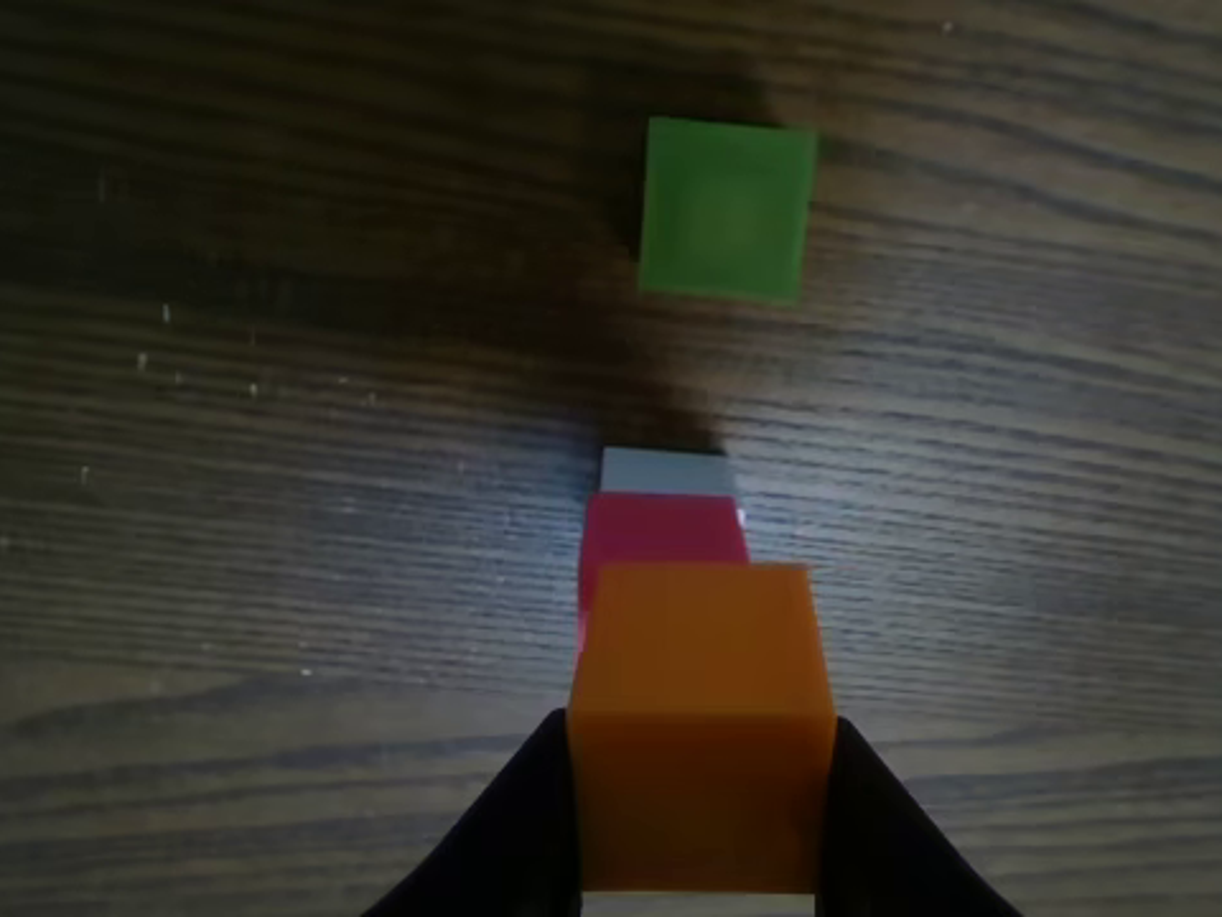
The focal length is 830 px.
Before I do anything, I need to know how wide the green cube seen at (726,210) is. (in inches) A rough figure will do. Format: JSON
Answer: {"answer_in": 1}
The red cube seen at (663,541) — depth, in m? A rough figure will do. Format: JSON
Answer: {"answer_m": 0.13}
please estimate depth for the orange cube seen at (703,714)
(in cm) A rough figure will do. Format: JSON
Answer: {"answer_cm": 8}
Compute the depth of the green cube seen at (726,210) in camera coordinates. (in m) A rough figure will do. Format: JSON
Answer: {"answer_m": 0.13}
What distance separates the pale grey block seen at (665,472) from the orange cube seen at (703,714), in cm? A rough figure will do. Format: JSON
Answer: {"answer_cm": 8}
